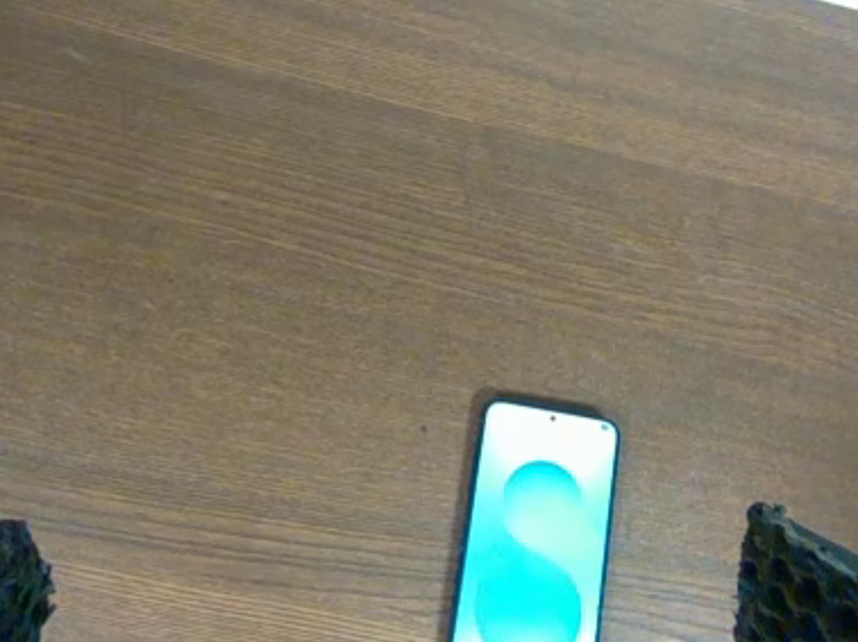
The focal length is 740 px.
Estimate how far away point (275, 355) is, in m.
0.393
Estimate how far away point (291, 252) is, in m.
0.407
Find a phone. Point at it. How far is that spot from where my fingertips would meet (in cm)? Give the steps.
Where the fingertips would meet: at (388, 559), depth ≈ 9.5 cm
Phone: at (539, 525), depth ≈ 38.1 cm
Ahead = object depth − fingertip depth = 38.1 − 9.5 = 28.6 cm
Right of the fingertips ≈ 7.5 cm
Down from the fingertips ≈ 8.4 cm
Straight-line distance = √(ahead² + right² + down²) = √(28.6² + 7.5² + 8.4²) = 30.7 cm
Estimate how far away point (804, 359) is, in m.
0.430
